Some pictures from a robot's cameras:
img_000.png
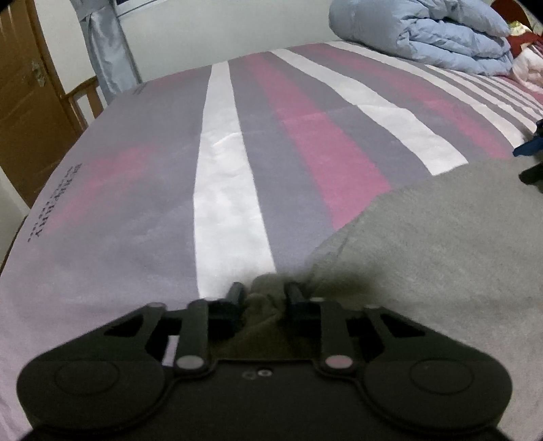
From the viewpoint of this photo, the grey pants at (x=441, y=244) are 136 millimeters away.
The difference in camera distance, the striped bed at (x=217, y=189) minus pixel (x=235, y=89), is -196 millimeters.
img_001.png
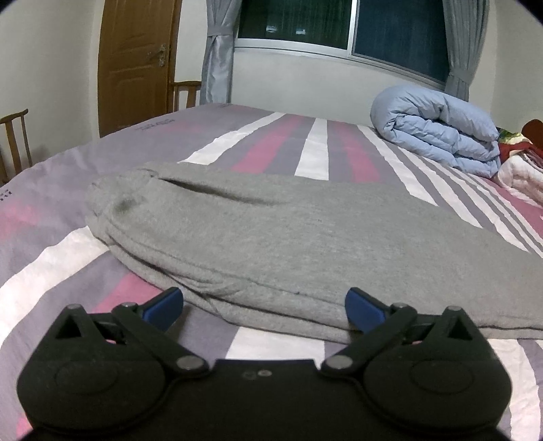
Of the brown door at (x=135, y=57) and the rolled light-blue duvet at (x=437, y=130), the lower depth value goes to the rolled light-blue duvet.
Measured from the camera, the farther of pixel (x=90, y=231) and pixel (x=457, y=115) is pixel (x=457, y=115).
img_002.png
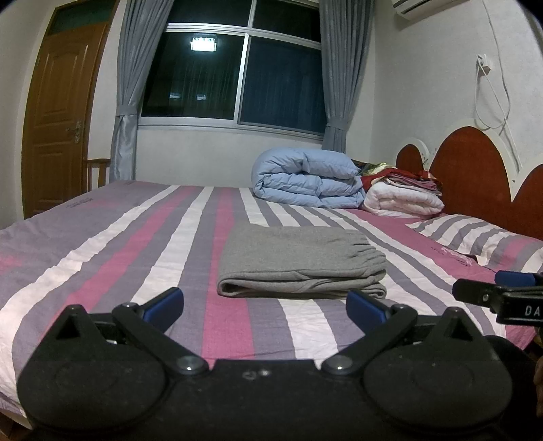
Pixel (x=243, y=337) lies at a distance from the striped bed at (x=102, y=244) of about 395 millimeters.
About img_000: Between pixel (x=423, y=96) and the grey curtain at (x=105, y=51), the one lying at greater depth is the grey curtain at (x=105, y=51).
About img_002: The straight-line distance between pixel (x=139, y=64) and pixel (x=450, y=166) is 2210 millimeters.
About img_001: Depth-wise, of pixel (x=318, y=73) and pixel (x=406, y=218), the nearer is pixel (x=406, y=218).
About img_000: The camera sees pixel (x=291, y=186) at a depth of 197 millimeters.
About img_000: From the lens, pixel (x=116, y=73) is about 856 millimeters away.
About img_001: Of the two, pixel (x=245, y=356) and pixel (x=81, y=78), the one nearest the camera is pixel (x=245, y=356).
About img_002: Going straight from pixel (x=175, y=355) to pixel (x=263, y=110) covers 2106 millimeters.
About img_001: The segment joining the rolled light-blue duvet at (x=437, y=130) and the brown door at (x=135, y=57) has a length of 2030 millimeters.
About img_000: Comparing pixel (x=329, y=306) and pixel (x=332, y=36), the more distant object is pixel (x=332, y=36).
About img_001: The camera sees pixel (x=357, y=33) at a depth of 1249 millimeters.
